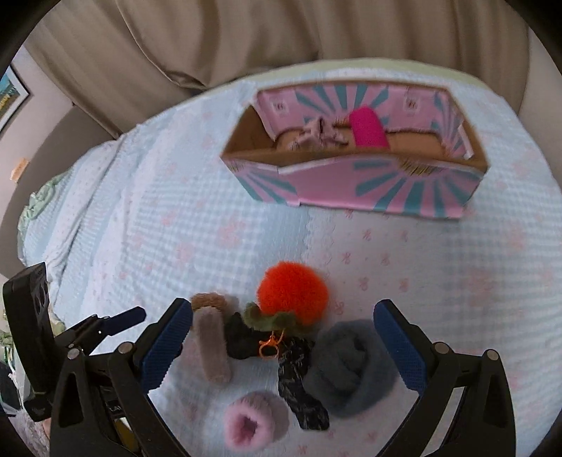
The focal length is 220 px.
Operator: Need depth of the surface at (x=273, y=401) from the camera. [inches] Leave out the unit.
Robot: 7.1
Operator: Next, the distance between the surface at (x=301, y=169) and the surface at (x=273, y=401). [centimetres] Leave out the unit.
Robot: 24.1
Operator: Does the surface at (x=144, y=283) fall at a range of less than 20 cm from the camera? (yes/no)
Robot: no
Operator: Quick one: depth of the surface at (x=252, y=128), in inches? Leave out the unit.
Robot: 10.6
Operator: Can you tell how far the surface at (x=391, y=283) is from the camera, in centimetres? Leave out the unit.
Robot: 19.8
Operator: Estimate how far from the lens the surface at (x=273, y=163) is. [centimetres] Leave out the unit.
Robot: 20.6
